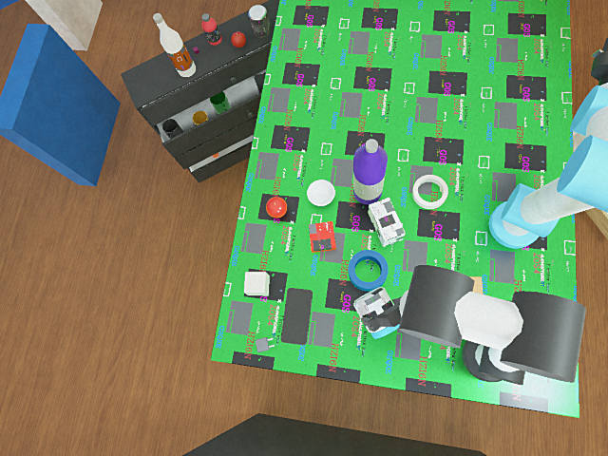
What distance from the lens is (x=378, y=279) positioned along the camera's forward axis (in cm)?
124.6

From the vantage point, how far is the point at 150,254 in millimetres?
2398

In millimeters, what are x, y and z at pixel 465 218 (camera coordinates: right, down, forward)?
(478, -27, 1318)

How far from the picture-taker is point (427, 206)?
1.322 m

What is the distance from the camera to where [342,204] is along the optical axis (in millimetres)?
1371

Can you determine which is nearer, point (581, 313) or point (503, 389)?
point (581, 313)

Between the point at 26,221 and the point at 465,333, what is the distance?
102.95 inches

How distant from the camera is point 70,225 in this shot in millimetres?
2498

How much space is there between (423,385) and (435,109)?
33.25 inches

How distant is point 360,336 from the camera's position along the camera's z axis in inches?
49.34

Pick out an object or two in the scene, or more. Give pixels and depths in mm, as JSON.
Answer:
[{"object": "bottle", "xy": [369, 172], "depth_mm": 1138}, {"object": "box", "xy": [386, 222], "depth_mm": 1266}]

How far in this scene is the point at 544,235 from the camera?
3.726 feet

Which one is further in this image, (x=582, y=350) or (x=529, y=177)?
(x=582, y=350)

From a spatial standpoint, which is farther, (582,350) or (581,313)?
(582,350)

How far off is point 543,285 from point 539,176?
0.331m

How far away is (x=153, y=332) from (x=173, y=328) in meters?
0.106

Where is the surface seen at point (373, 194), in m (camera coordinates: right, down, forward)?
(0.202, -0.098, 1.284)

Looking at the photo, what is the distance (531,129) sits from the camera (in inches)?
54.18
